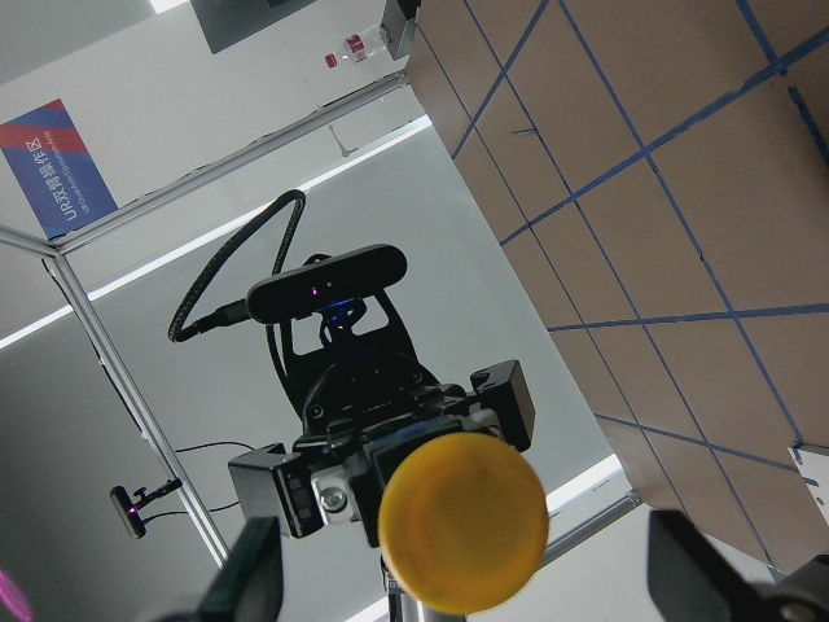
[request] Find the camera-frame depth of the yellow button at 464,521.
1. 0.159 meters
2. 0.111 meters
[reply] 1.
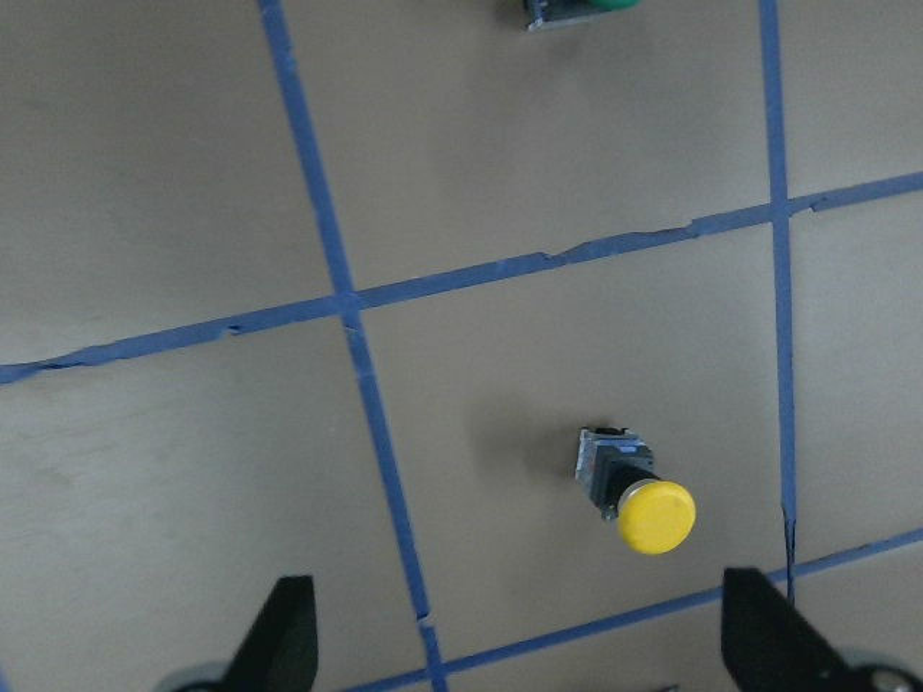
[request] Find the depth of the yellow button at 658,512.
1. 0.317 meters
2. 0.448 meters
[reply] 1.
